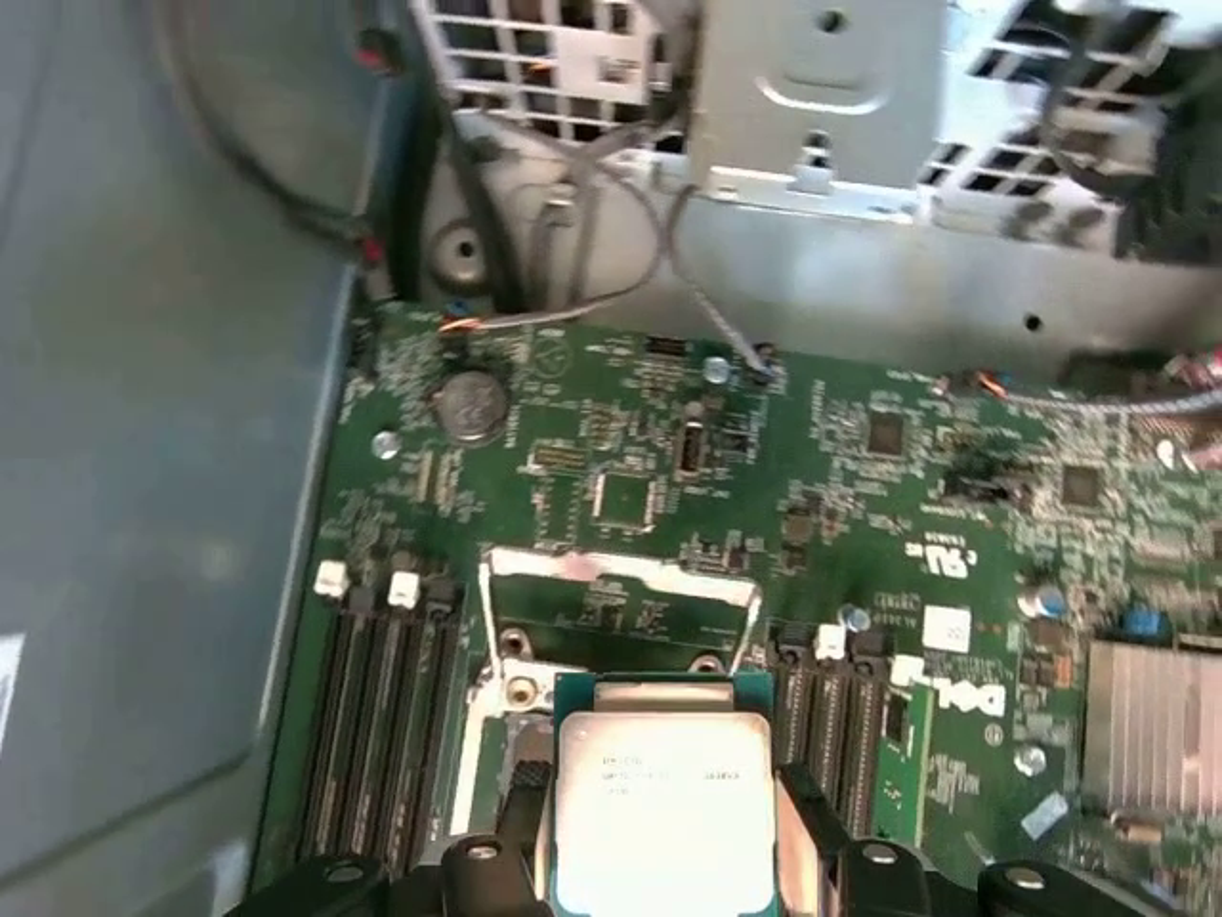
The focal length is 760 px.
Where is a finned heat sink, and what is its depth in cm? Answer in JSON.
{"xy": [1156, 717], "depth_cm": 20.0}
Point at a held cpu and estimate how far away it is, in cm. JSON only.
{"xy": [659, 793], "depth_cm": 14.6}
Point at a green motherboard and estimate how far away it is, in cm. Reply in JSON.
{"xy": [860, 459], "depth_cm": 22.2}
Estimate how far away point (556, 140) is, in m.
0.243
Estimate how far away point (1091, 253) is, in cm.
24.4
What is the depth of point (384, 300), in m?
0.232
